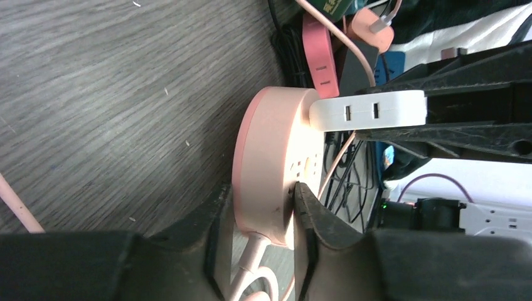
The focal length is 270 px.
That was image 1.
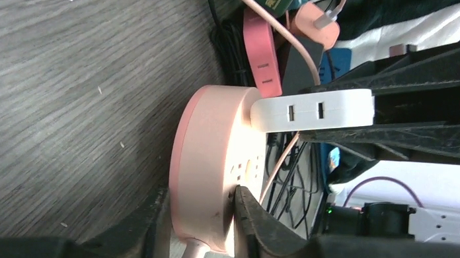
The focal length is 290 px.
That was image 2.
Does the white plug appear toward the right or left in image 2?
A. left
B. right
B
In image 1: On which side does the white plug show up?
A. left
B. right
B
